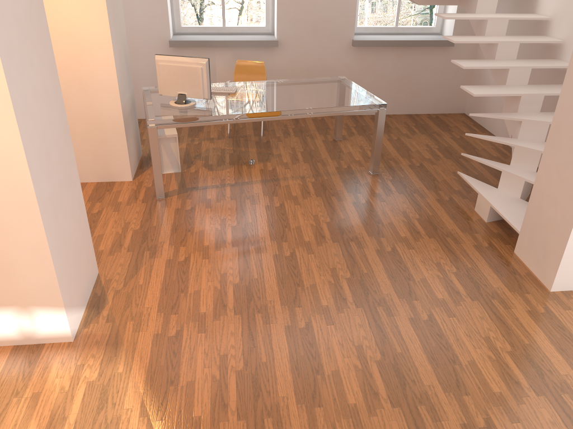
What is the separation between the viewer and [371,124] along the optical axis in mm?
6507

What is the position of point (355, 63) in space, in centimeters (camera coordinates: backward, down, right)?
(-648, -197, 90)

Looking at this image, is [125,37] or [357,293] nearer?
[357,293]

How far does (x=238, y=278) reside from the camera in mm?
3524

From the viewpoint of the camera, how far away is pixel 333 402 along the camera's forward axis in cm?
260

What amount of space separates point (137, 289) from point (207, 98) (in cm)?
199

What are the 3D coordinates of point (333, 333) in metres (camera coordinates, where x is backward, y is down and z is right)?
(-3.05, 0.73, 0.29)

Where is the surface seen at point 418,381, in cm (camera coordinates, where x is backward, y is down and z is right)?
(-274, 92, 73)

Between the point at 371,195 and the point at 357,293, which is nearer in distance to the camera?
the point at 357,293

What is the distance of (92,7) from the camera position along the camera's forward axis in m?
4.09

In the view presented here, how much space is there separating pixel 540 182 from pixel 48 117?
3.22 metres

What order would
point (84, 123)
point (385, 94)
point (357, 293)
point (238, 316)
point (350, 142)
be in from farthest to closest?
point (385, 94) → point (350, 142) → point (84, 123) → point (357, 293) → point (238, 316)

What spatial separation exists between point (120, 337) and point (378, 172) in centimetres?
311

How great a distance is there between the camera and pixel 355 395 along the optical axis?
2.64m

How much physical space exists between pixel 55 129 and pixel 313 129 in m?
3.92

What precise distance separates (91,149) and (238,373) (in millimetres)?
2900

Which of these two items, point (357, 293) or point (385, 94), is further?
point (385, 94)

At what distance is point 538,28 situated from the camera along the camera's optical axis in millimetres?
5266

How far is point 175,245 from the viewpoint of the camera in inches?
153

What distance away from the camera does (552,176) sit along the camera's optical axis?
3.39m

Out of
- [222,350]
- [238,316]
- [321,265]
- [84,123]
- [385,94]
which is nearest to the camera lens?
[222,350]

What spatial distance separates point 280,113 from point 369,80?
2565 millimetres

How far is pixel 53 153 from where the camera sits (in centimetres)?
274
